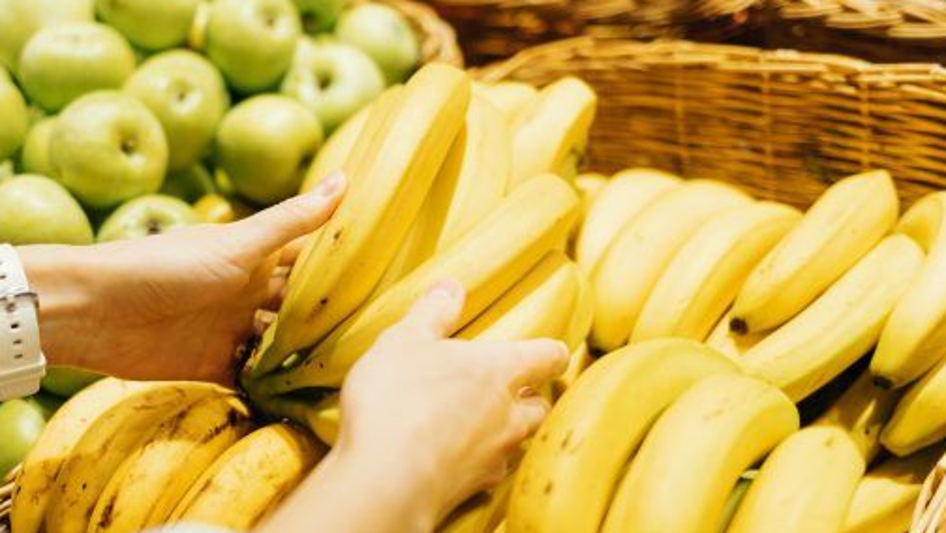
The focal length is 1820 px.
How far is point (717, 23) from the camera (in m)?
1.170
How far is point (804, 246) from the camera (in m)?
0.879
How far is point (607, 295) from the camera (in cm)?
89.8
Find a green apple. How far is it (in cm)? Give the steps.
Location: (183, 102)
Edge pixels: (166, 51), (199, 158)
Apparent size = √((199 - 166)² + (158 - 51)²) = 112 px
Actual size ≈ 6.7 cm
Distance = focal length × actual size / apparent size = 1820 × 6.7 / 112 = 108.9 cm
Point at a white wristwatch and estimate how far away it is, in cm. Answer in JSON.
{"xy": [10, 321], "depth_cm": 83.1}
